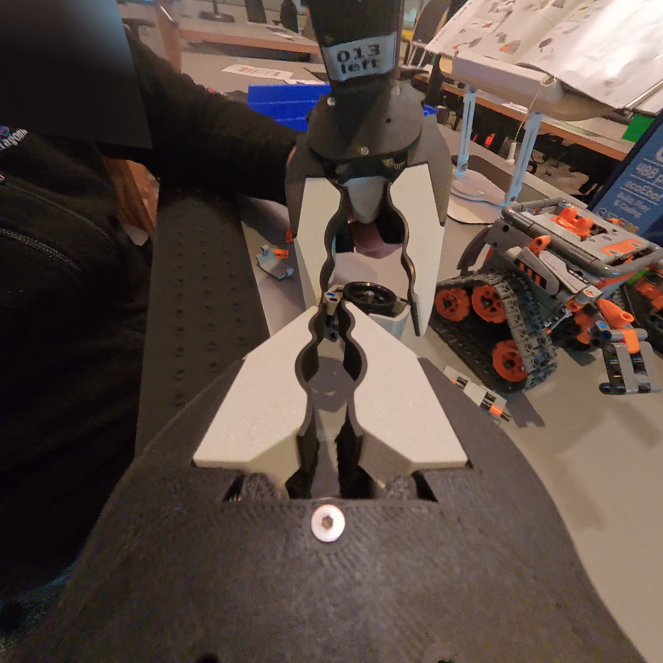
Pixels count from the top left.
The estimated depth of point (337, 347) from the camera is 0.265m.
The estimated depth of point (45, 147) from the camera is 0.216m.
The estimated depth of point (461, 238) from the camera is 0.424m.
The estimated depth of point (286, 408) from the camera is 0.076m.
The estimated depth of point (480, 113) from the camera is 2.068m.
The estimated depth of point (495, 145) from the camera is 2.251m.
